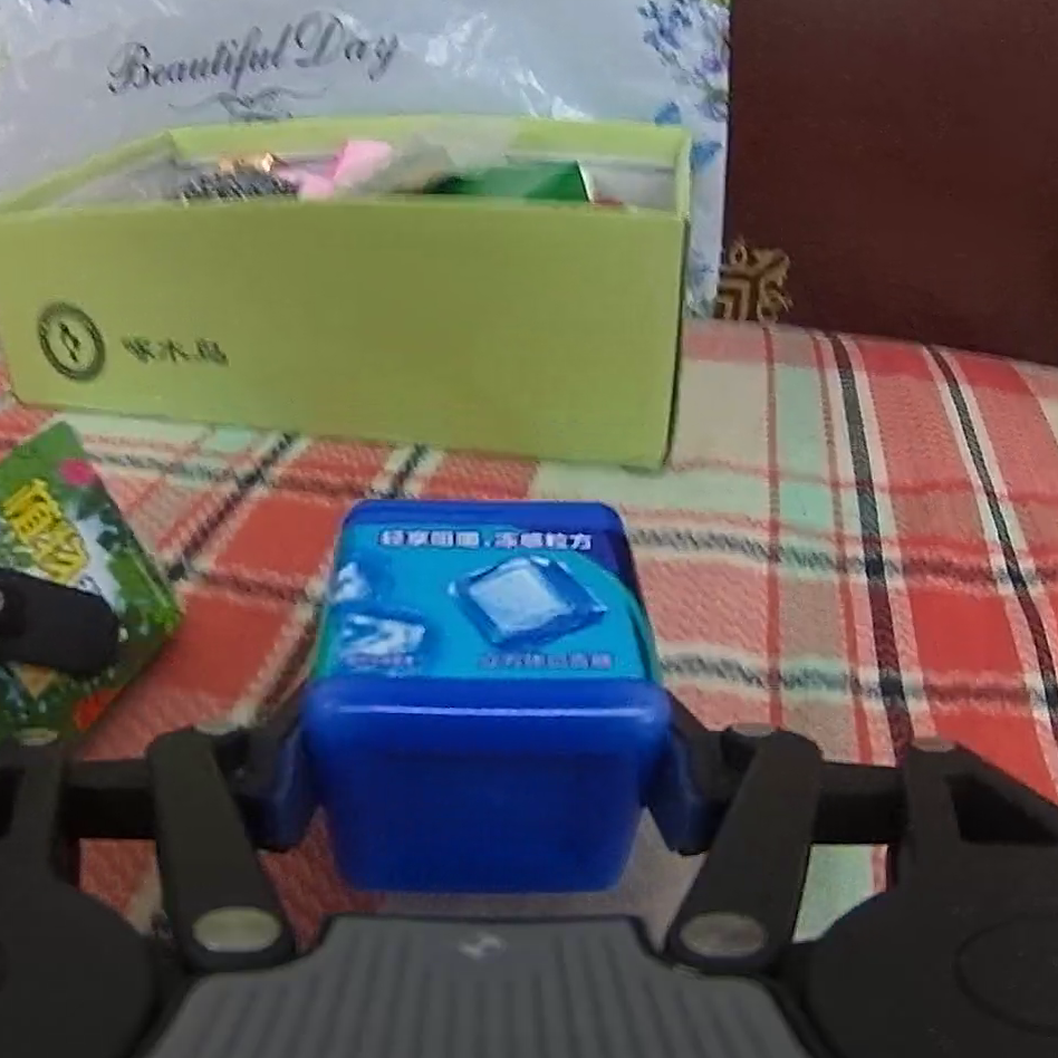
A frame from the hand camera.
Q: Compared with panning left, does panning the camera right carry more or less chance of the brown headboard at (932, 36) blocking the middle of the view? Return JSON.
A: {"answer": "more"}
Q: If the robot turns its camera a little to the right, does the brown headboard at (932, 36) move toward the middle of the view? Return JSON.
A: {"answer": "yes"}
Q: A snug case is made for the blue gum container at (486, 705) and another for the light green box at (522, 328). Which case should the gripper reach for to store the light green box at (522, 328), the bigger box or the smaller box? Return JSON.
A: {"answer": "the bigger box"}
